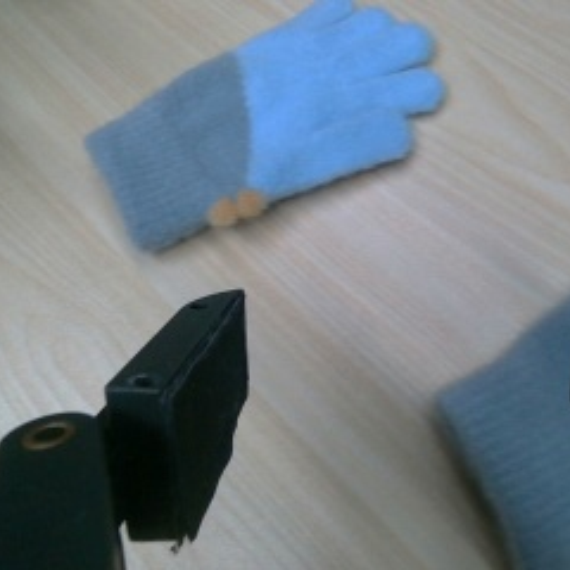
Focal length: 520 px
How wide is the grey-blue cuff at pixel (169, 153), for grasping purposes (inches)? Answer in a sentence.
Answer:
In reality, the grey-blue cuff at pixel (169, 153) is 2.1 in wide.
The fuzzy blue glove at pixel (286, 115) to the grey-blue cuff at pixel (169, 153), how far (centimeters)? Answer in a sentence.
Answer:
The fuzzy blue glove at pixel (286, 115) and the grey-blue cuff at pixel (169, 153) sit about 4.3 cm from each other.
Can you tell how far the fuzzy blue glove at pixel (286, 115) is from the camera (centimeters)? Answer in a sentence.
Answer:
The fuzzy blue glove at pixel (286, 115) appears at a camera distance of 18.8 cm.
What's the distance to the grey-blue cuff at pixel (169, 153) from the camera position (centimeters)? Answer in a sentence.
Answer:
Seen from the camera, the grey-blue cuff at pixel (169, 153) lies at a depth of 18.0 cm.
